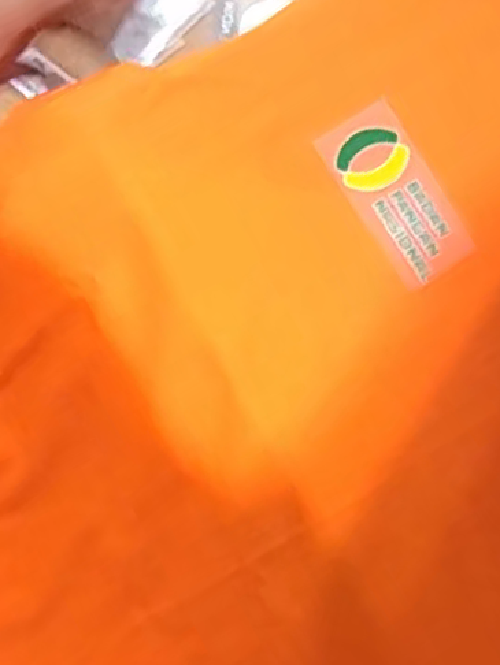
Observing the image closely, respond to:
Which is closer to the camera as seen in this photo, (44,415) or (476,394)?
(476,394)

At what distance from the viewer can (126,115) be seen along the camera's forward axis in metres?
0.375

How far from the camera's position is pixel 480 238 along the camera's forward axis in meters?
0.350

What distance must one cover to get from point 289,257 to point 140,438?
10.3 cm

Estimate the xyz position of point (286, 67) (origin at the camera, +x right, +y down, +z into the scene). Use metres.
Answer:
(0.016, -0.114, 0.369)

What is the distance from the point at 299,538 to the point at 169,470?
0.229ft

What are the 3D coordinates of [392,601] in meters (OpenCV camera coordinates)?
(0.052, 0.097, 0.320)

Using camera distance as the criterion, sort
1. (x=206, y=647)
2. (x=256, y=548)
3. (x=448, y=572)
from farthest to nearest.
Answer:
(x=206, y=647) → (x=256, y=548) → (x=448, y=572)

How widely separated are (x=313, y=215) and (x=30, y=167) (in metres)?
0.135

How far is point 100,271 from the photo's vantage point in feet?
1.258

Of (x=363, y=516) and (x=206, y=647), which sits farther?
(x=206, y=647)

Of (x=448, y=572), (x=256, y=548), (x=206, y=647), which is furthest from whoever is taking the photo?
(x=206, y=647)

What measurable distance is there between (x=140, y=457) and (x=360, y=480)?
10.4cm

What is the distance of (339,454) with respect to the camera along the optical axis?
1.098 ft

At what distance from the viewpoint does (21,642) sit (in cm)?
42.1

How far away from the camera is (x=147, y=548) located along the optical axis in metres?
0.395

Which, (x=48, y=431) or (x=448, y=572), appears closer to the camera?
(x=448, y=572)

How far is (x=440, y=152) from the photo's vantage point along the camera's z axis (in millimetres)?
357

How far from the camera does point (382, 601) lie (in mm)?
321

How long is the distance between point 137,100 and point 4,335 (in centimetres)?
13.0

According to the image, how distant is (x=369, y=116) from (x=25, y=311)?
0.593 ft

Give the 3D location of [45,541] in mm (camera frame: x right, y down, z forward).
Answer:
(-94, 96, 417)

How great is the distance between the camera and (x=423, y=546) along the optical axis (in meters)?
0.323
